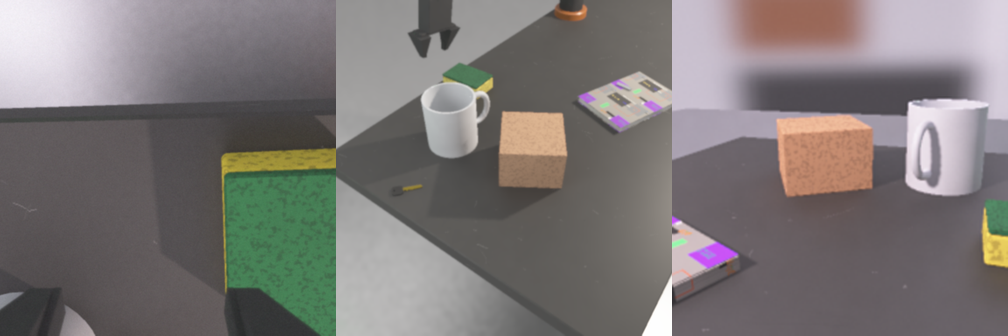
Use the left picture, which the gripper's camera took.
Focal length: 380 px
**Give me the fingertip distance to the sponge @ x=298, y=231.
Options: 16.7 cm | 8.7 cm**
8.7 cm

